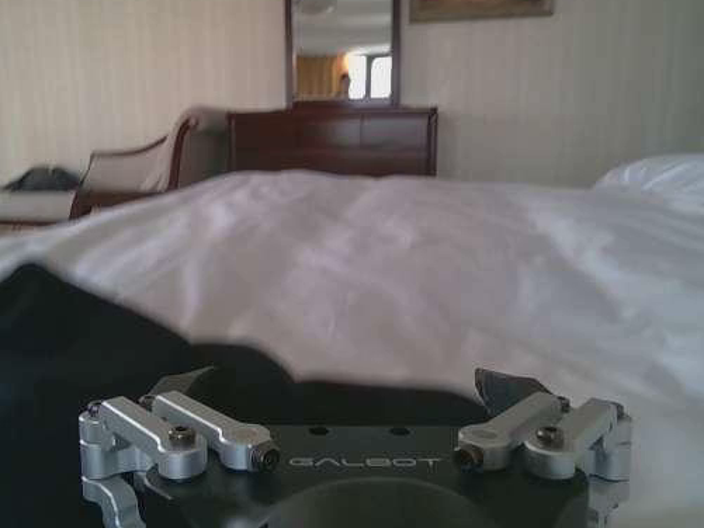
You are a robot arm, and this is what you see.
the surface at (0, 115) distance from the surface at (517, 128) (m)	3.57
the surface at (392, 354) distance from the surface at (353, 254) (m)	0.22
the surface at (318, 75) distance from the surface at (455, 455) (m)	3.48
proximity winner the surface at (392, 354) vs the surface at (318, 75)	surface at (392, 354)
